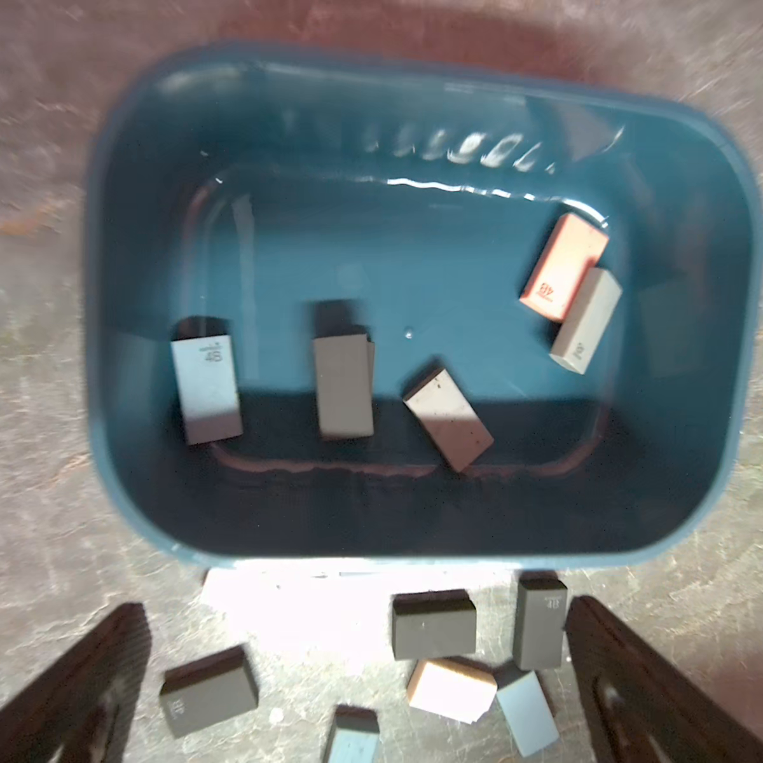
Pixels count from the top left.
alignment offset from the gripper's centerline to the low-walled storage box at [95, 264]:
0.083 metres to the left and 0.057 metres up
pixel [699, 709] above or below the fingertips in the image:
below
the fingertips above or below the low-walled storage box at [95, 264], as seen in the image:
below
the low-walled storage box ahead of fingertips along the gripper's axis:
0.074 metres
